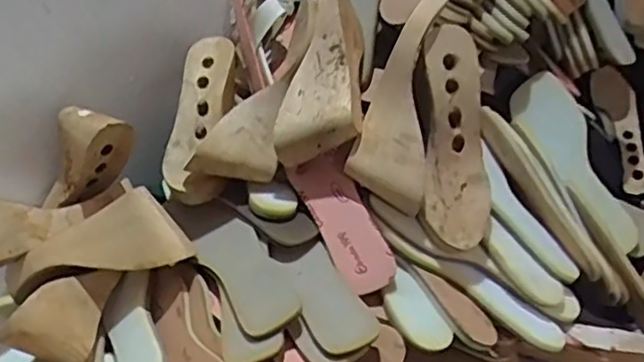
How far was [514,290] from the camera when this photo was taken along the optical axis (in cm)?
70.3

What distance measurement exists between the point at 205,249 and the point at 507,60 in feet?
1.37

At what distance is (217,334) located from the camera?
2.111 ft

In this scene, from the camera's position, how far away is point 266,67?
780 mm

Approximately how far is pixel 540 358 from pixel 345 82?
364 millimetres

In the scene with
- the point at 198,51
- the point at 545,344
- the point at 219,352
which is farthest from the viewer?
the point at 198,51

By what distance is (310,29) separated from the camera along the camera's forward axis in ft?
2.29

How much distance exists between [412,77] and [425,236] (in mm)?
161

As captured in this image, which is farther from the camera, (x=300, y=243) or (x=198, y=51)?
(x=198, y=51)

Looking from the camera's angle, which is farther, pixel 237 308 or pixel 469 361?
pixel 469 361

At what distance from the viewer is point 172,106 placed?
30.75 inches

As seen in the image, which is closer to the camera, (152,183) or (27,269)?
(27,269)

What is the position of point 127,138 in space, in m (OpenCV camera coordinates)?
(-0.202, -0.044, 0.689)

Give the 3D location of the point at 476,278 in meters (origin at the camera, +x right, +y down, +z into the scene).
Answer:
(0.158, 0.100, 0.699)

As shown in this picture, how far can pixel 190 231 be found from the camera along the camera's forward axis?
0.71 meters

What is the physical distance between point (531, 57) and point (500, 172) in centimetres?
16.5

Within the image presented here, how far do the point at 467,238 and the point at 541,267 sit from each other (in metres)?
0.10

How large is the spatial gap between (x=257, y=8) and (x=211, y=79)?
98mm

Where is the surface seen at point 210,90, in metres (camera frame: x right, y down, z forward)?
(-0.129, -0.104, 0.772)

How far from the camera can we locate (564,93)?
0.83m

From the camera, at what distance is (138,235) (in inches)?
26.12

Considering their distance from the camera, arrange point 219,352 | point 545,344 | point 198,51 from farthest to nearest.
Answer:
point 198,51, point 545,344, point 219,352

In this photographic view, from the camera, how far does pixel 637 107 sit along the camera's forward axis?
1000mm
